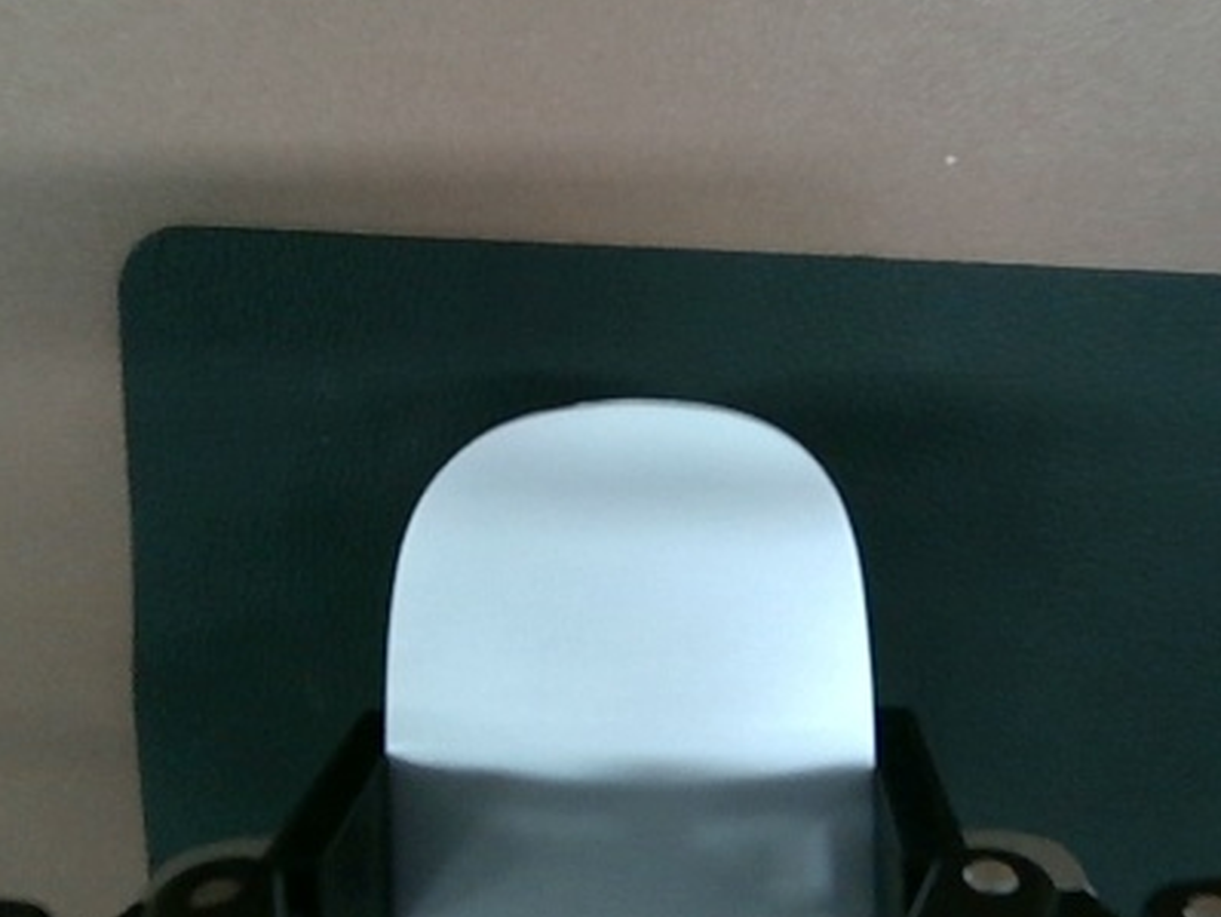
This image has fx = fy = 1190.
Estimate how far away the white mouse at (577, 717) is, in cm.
14.3
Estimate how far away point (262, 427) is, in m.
0.194
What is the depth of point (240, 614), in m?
0.200
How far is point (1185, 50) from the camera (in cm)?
18.3
